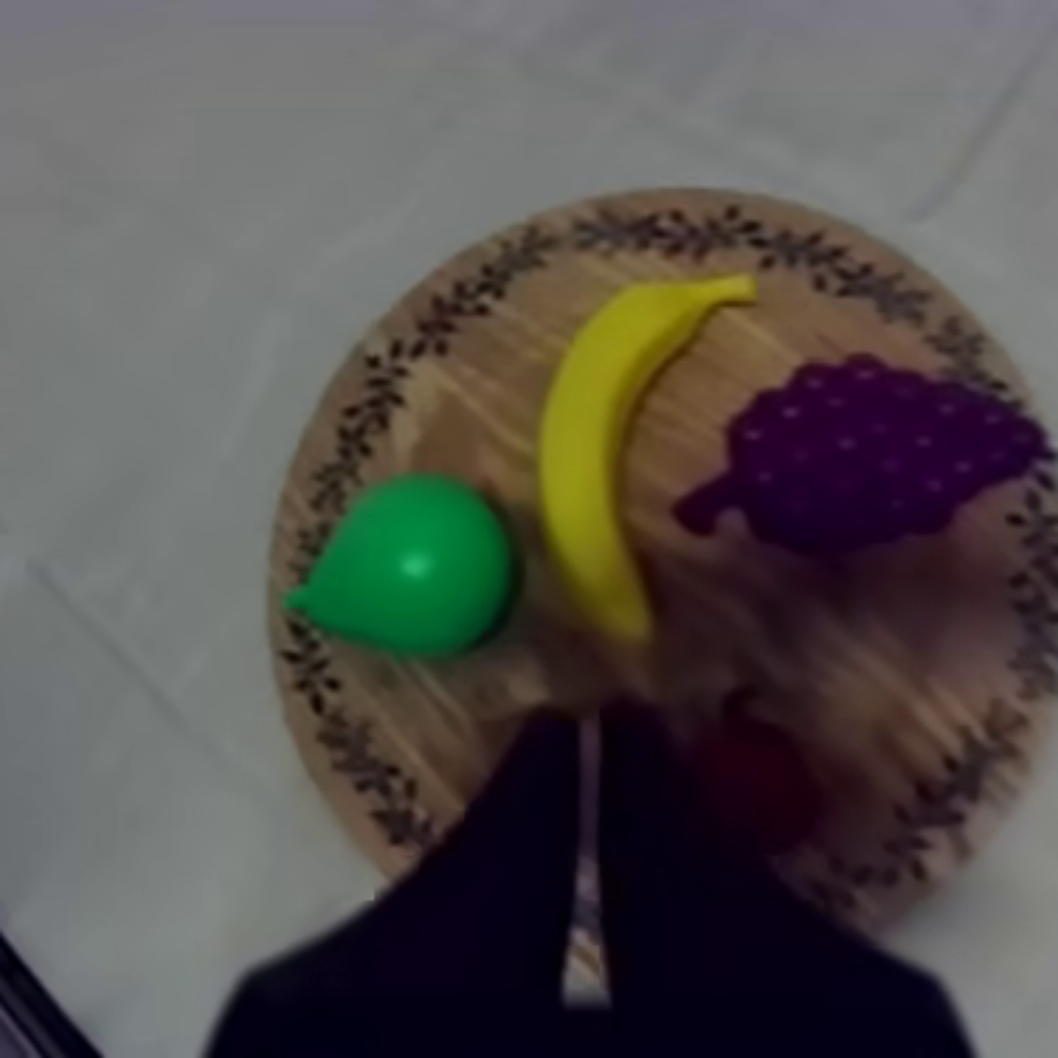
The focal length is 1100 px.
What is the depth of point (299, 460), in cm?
43.5
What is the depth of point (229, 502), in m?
0.442
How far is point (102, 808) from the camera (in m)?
0.417
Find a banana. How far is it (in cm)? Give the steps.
Pixel: (642, 324)
Edges: (574, 598), (669, 283)
Span in the image = √((669 − 574)² + (598 − 283)²) = 329 px
True span ≈ 12.4 cm
Depth = focal length × true span / span in the image = 1100 × 12.4 / 329 = 41.5 cm
